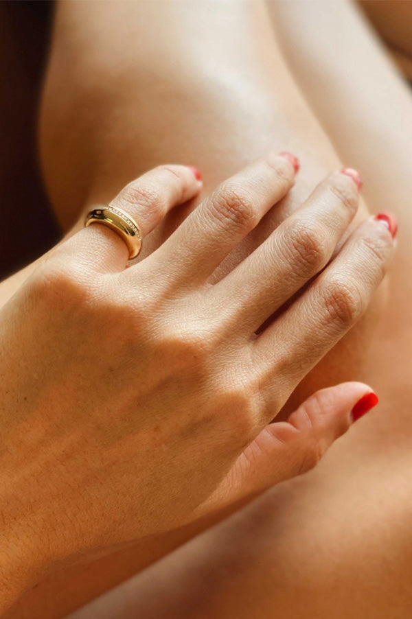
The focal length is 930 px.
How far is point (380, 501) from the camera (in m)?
0.34
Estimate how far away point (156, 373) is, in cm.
28.1
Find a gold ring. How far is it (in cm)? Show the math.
Location: (118, 226)
Opposite edges: (94, 208), (141, 243)
Size in the image = √((141 − 94)² + (243 − 208)²) = 59 px
True size ≈ 1.8 cm
Depth = focal length × true size ÷ size in the image = 930 × 1.8 ÷ 59 = 28.4 cm
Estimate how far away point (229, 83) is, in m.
0.35
